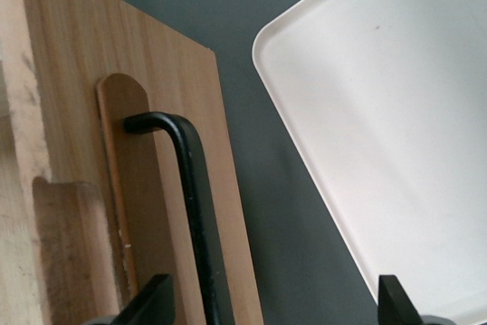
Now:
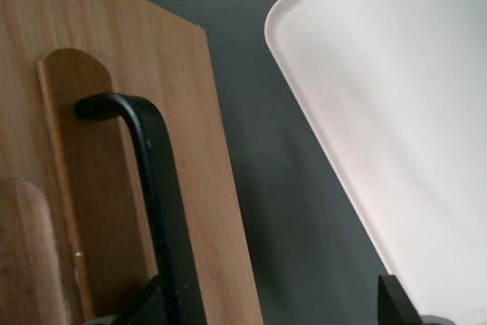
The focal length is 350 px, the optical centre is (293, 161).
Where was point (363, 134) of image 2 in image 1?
[340, 149]
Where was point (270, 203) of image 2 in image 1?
[254, 211]
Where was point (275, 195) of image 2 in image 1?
[259, 203]
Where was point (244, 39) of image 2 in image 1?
[233, 59]
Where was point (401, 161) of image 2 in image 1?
[374, 174]
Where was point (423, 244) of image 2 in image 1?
[392, 249]
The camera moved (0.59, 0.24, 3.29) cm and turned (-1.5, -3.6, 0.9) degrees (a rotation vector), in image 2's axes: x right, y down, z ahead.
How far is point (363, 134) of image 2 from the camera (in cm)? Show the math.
In image 1: (340, 149)
Lens distortion: small
Without the rotation = (340, 149) rotated by (1.5, 3.6, -0.9) degrees = (362, 139)
Shift in y = 139 - 134 = 5 px, too small to triangulate
Depth: about 34.7 cm
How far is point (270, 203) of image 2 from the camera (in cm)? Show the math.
In image 1: (254, 211)
Lens distortion: small
Without the rotation = (254, 211) rotated by (1.5, 3.6, -0.9) degrees = (277, 202)
Shift in x = 277 - 270 = 7 px, too small to triangulate
Depth: about 39.1 cm
